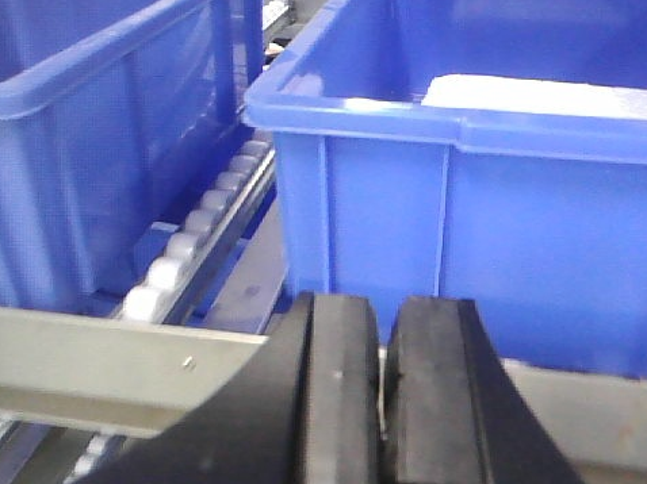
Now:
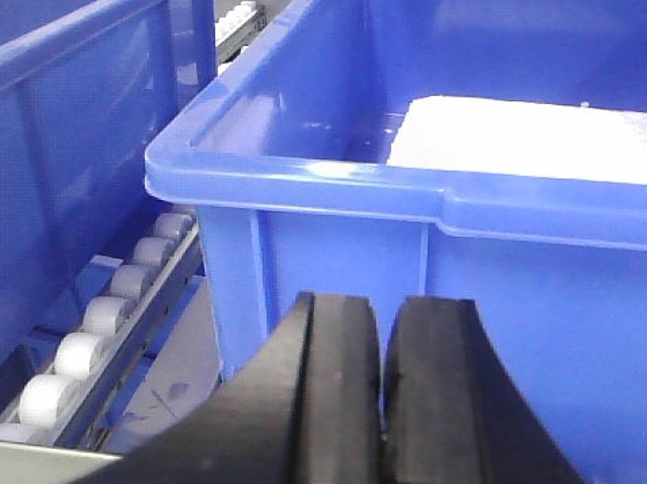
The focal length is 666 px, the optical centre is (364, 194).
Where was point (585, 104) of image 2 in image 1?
[583, 82]
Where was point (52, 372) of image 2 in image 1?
[145, 285]
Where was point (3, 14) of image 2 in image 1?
[79, 4]
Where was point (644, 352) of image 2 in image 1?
[610, 249]
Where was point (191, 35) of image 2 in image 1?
[243, 21]
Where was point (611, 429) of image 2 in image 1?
[586, 314]
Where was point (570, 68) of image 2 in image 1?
[573, 53]
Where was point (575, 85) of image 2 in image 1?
[576, 66]
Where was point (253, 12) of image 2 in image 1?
[286, 7]
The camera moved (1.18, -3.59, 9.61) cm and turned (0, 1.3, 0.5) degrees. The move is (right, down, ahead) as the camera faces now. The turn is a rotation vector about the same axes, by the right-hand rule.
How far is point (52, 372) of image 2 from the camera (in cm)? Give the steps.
Match in image 1: (145, 285)
Lens distortion: small
With the camera's turn undone = (145, 285) rotated by (0, -1.3, -0.5) degrees = (129, 288)
Disparity in y = 288 - 372 = -84 px
Pixels from centre = 288 - 194 = 94 px
Depth = (focal length × move down - pixels from centre × move ahead) / disparity = (666 × (-3.59) - 94 × 9.61) / (-84) = (-2390.94 - 903.34) / (-84) = -3294.28 / (-84) = 39.2 cm
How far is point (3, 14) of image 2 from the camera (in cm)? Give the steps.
Match in image 1: (79, 4)
Lens distortion: small
With the camera's turn undone = (79, 4) rotated by (0, -1.3, -0.5) degrees = (59, 5)
Disparity in x = 59 - 3 = 56 px
Pixels from centre = 59 - 364 = -305 px
Depth = (focal length × move right - pixels from centre × move ahead) / disparity = (666 × 1.18 - (-305) × 9.61) / 56 = (785.88 - (-2931.05)) / 56 = 3716.93 / 56 = 66.4 cm
